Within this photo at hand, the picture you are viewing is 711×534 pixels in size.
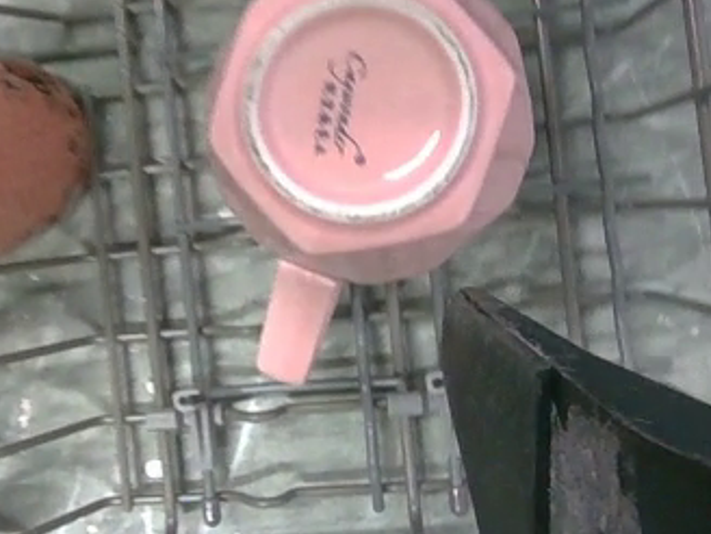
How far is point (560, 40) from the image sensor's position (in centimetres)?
29.2

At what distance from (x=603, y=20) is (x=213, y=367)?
0.586 feet

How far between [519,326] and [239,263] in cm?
18.5

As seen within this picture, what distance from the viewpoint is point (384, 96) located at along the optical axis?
174 millimetres

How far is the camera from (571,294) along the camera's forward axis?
295 mm

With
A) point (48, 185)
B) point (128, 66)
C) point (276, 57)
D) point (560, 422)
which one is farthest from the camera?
point (128, 66)

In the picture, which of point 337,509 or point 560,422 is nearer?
point 560,422

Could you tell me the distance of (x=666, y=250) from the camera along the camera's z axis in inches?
11.74

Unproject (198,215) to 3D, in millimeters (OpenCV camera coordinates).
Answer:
(-56, -18, 297)

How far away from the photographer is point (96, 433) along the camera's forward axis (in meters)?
0.304

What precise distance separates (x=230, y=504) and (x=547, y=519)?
21.6cm

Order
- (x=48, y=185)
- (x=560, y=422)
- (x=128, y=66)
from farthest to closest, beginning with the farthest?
(x=128, y=66) → (x=48, y=185) → (x=560, y=422)

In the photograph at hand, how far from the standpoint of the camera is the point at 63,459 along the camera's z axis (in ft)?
1.001

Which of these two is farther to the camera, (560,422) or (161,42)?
(161,42)

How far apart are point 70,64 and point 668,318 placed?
0.735ft

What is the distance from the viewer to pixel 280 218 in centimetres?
17.7

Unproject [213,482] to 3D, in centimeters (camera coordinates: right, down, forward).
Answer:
(-5.1, 7.6, 30.4)

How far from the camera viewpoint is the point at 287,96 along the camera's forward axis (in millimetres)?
173

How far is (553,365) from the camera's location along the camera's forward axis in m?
0.109

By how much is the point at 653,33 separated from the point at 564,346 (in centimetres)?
20.9

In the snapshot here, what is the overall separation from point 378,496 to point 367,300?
0.214 feet

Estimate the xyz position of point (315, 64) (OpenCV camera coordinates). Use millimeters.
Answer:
(-8, -41, 173)
